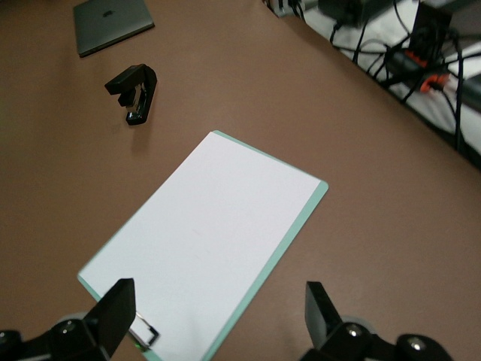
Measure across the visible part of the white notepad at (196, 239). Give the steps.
Actual size: about 28.1 cm
Edges: (143, 317), (259, 151)
Apparent size = sqrt((259 - 143)^2 + (317 - 151)^2) = 203 px
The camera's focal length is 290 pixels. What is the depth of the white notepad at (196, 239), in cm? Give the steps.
Distance = focal length * actual size / apparent size = 290 * 28.1 / 203 = 40.1 cm
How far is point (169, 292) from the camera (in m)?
0.367
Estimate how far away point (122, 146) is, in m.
0.536
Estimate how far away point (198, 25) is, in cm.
71.4
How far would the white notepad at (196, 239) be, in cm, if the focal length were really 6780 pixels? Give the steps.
Distance = focal length * actual size / apparent size = 6780 * 28.1 / 203 = 938.5 cm
